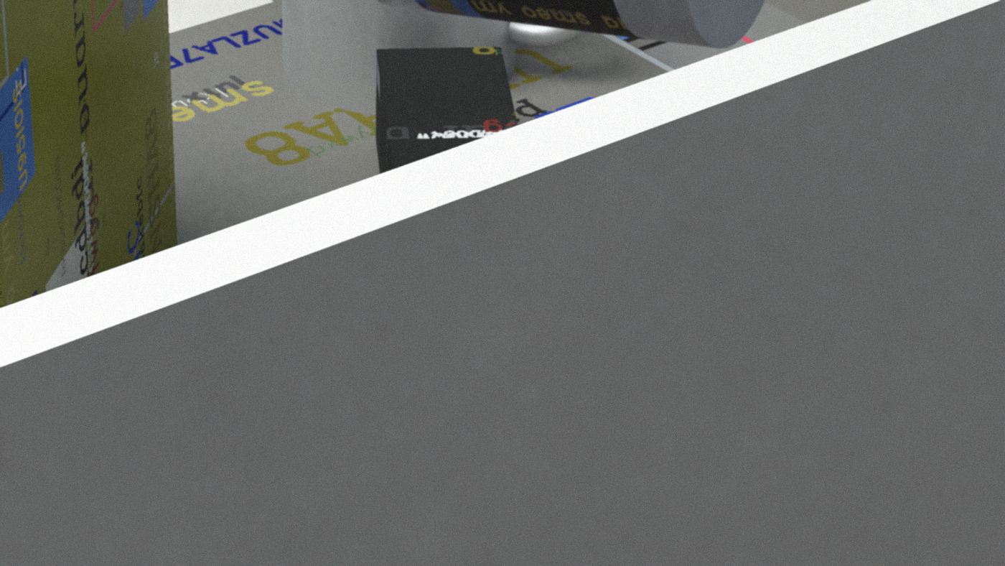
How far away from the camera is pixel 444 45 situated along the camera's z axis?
99.7 centimetres

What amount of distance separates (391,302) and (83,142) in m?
0.184

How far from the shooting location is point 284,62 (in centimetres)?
103.5

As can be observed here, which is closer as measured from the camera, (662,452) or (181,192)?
(662,452)

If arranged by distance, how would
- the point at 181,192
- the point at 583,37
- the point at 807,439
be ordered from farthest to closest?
1. the point at 583,37
2. the point at 181,192
3. the point at 807,439

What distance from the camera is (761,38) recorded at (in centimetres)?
107.3

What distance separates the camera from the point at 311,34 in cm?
100.5

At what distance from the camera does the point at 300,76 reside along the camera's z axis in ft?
3.348

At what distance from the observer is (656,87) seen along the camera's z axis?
0.684 m

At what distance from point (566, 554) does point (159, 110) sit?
0.742 feet

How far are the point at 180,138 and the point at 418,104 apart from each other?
10.3 centimetres

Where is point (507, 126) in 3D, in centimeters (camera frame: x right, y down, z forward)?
(0.2, -5.3, 92.3)

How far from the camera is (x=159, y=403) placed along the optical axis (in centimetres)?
60.1

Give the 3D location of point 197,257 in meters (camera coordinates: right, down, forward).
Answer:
(-0.068, -0.006, 0.607)

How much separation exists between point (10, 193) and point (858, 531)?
0.265 m

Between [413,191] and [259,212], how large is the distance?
1.034ft

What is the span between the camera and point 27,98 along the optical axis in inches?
28.82

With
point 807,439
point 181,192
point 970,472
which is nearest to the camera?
point 807,439

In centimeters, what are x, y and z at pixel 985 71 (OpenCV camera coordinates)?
(13.2, -5.8, 74.4)

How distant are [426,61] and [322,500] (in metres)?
0.341

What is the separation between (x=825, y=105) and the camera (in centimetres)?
70.6

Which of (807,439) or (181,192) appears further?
(181,192)
